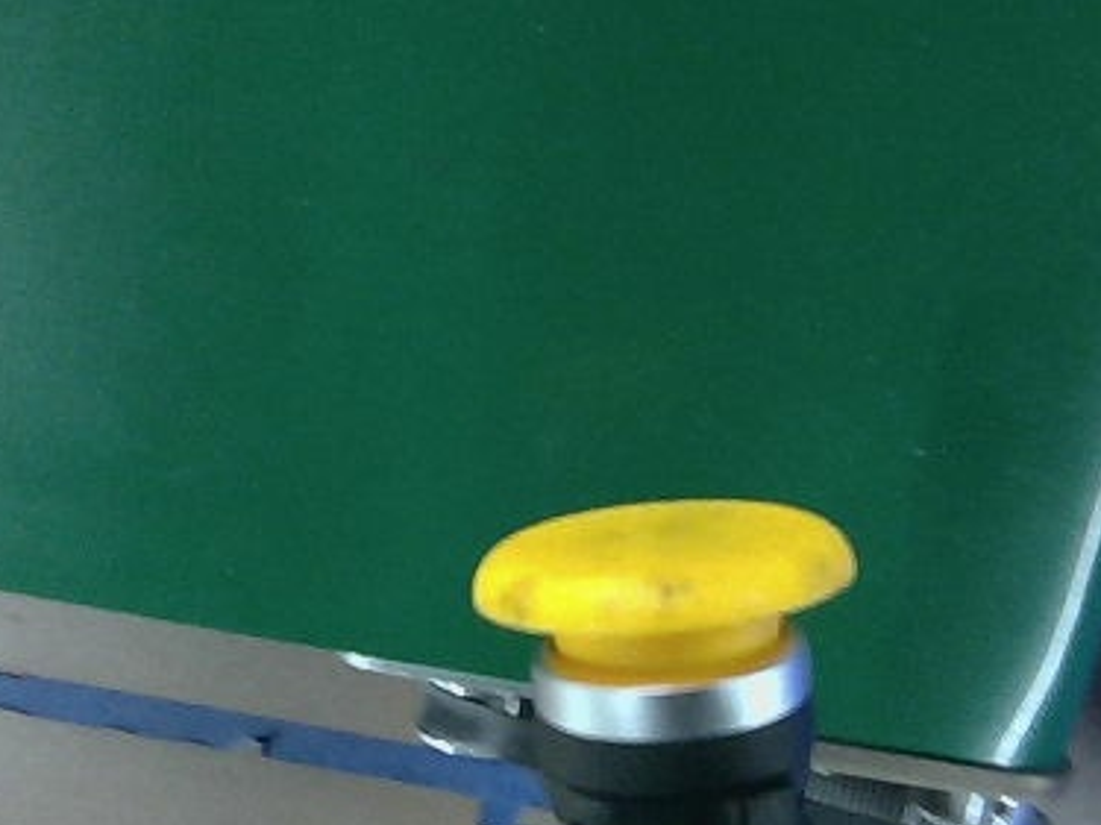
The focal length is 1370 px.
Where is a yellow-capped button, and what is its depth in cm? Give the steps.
Position in the image: (653, 591)
Edge pixels: (474, 599), (849, 581)
Size in the image = √((849 − 474)² + (599 − 581)²) = 375 px
True size ≈ 4.3 cm
Distance = focal length × true size / size in the image = 1370 × 4.3 / 375 = 15.7 cm
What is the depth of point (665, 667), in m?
0.15
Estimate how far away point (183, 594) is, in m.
0.23
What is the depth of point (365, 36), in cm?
21.7
